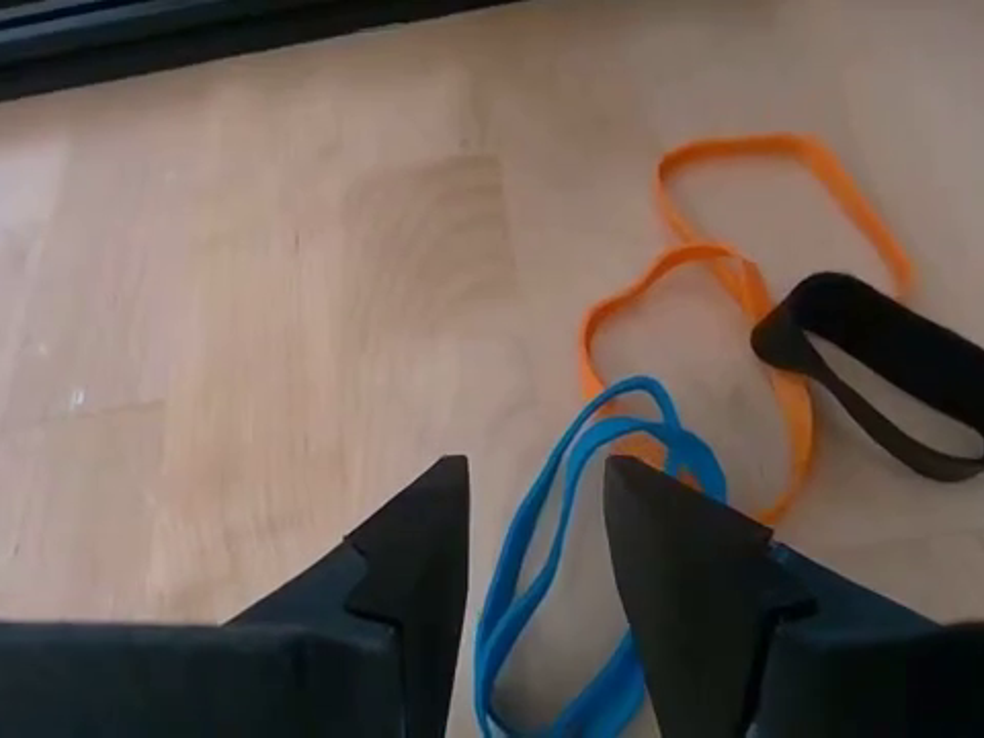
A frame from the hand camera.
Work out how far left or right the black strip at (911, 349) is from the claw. Estimate: 7.8 centimetres right.
